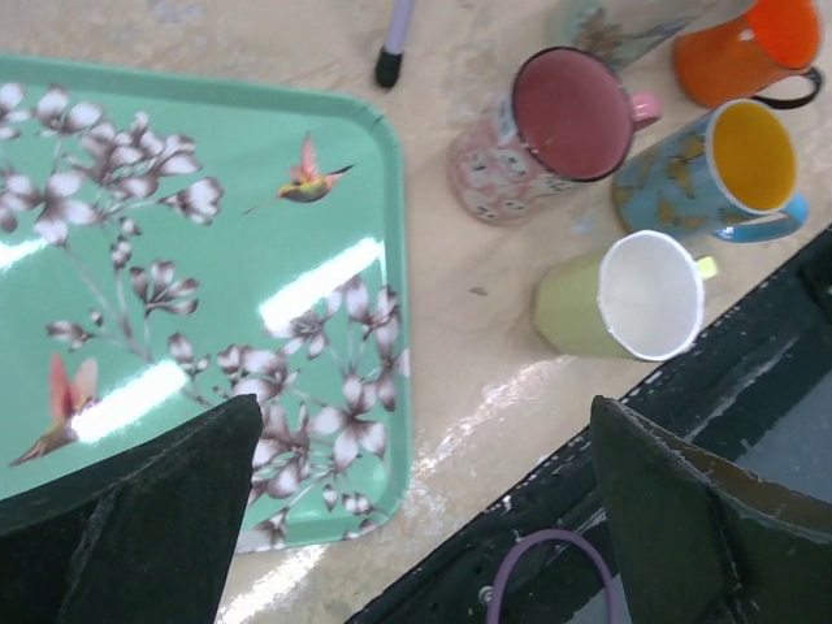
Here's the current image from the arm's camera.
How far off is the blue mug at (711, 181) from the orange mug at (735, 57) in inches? 6.4 inches.
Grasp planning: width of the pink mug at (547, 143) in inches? 2.8 inches.
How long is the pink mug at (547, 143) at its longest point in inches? 5.3 inches.
